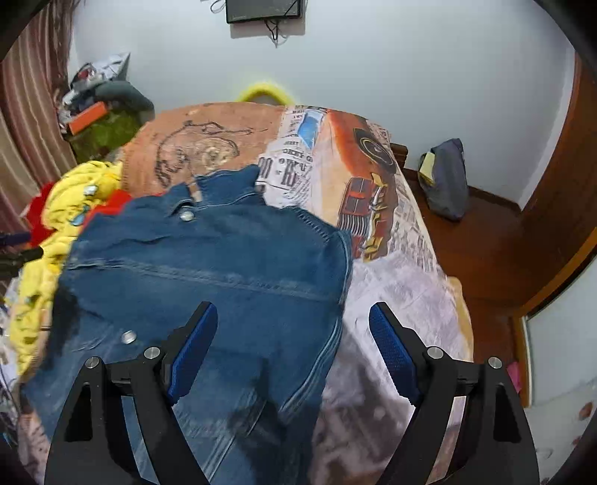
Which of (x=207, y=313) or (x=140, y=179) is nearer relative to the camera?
(x=207, y=313)

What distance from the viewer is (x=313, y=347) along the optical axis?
0.670 feet

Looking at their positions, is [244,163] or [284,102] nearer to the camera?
[244,163]

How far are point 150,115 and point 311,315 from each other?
179.9cm

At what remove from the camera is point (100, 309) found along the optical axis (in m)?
0.236

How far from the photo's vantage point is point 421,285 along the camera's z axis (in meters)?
0.284

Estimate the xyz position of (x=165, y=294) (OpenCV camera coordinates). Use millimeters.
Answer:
(-154, 58, 251)

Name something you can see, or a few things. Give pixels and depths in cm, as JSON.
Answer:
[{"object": "grey bag", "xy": [446, 179], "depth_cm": 103.0}]

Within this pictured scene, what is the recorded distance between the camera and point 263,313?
8.88 inches

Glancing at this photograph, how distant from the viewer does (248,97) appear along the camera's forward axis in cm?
112.4

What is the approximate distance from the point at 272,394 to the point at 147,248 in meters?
0.245

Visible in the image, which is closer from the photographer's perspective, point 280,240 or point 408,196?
point 280,240

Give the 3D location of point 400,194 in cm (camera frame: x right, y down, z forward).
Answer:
(25.3, -12.1, 47.1)

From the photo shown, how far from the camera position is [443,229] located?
1.050 m

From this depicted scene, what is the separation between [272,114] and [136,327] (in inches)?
24.18

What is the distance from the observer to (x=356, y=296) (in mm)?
269

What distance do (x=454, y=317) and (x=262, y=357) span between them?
0.857 ft

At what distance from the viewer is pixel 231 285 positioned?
240mm
